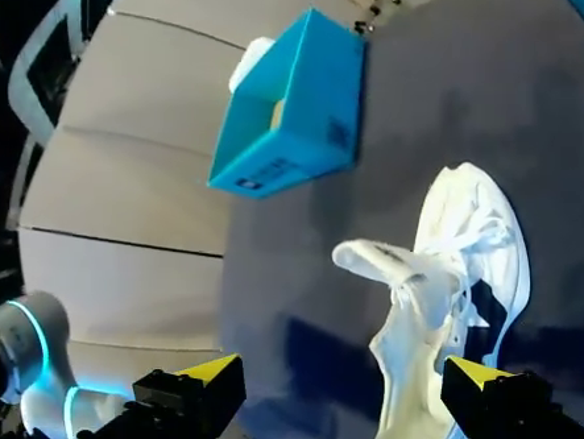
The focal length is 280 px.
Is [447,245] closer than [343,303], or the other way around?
[447,245]

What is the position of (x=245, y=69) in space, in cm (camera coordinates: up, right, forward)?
(95.9, -33.0, 157.8)

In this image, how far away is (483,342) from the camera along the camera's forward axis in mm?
162

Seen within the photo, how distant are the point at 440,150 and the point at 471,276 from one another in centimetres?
18.4

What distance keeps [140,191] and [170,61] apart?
866 mm

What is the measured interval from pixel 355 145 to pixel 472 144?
0.677 feet

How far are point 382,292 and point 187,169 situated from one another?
1.619 meters

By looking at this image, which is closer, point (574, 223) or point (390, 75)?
point (574, 223)

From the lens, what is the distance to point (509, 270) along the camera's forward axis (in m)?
0.172

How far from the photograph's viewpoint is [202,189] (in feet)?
5.578

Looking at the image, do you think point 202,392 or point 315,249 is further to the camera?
point 315,249

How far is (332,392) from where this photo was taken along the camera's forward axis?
0.366 meters

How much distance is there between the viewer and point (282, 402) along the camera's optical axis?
0.476m

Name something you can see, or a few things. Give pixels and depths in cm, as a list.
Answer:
- shoe (447, 284): 15.3 cm

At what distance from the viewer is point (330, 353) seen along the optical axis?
1.279 feet

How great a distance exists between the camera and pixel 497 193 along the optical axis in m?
0.195

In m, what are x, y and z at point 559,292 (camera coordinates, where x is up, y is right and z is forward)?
(-0.055, 0.230, 0.151)

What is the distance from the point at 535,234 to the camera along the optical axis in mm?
184
